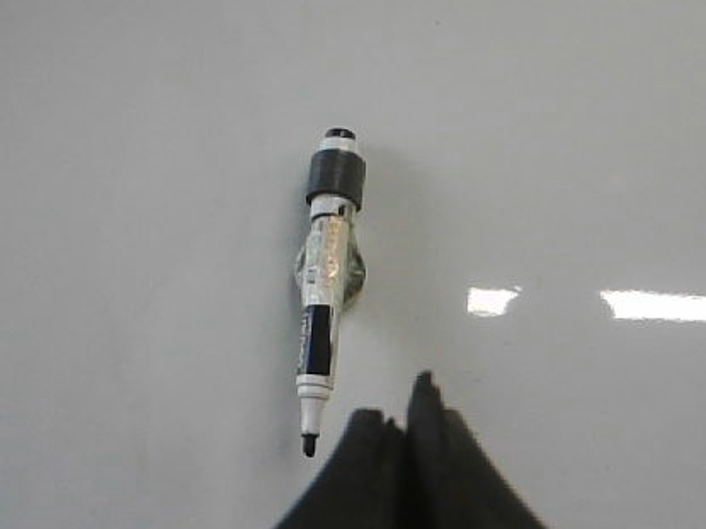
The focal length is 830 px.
The distance from the camera to the spot at (138, 252) is 0.374 m.
The camera sees the spot at (87, 352) at a depth of 0.369 m.
The estimated distance from the spot at (507, 466) to the spot at (213, 458) is 0.125 m.
The spot at (87, 352) lies at a distance from the spot at (398, 29) of about 0.198 m.
In camera coordinates, the spot at (39, 420) has a depth of 0.367 m.
The distance from the camera to the spot at (591, 189) comes out to 0.363 m.
